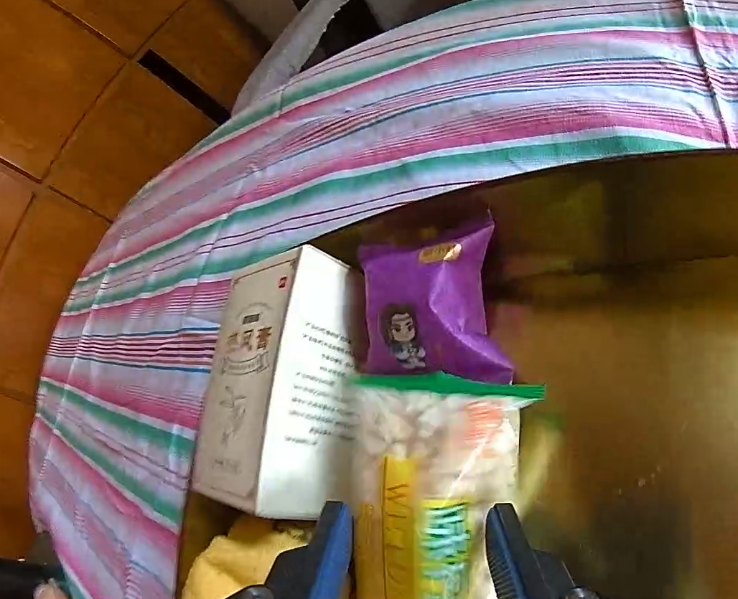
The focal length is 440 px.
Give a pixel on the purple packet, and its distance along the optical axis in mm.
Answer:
[428, 312], 141 mm

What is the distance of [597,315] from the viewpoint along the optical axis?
14.7 centimetres

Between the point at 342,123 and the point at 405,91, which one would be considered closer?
the point at 405,91

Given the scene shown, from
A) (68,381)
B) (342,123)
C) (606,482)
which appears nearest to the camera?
(606,482)

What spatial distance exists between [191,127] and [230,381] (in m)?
1.061

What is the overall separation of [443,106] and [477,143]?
0.052 metres

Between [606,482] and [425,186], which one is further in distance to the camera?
[425,186]

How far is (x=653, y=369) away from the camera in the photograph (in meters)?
0.126

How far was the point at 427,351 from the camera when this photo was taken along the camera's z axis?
14.5 centimetres

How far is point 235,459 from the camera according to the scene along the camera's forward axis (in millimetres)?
144

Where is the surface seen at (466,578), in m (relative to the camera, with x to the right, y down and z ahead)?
(0.027, 0.079, 0.106)

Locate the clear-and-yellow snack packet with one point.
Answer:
(440,534)

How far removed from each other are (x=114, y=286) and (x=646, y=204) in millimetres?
582

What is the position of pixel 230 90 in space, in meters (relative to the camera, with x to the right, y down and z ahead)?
(-0.378, -0.582, 1.064)

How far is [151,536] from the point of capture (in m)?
0.253

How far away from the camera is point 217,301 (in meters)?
0.311

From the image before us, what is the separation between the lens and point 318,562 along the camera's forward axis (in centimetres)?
8.4

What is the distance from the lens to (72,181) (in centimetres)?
76.6

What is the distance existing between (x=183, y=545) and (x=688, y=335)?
20.9cm
